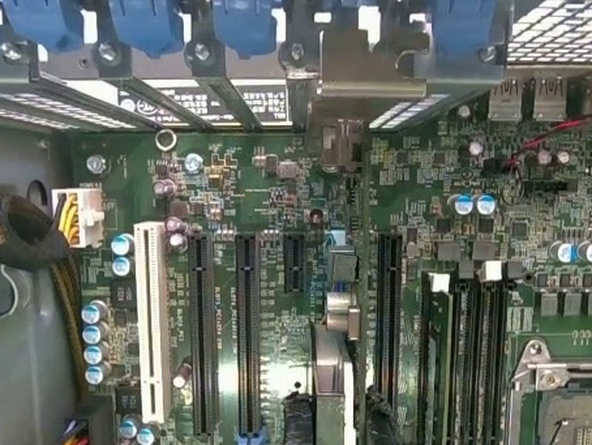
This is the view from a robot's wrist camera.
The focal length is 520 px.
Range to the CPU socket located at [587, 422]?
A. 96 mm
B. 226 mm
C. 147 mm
B.
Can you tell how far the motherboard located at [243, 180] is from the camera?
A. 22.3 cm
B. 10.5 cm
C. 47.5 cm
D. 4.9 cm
A.
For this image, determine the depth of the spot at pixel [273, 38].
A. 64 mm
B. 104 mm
B.
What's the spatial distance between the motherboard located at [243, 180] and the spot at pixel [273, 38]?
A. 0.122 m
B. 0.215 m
A.
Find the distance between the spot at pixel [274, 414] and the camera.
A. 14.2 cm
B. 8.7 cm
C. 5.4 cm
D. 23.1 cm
D.
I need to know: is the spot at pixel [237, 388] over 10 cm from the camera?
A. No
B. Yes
B.
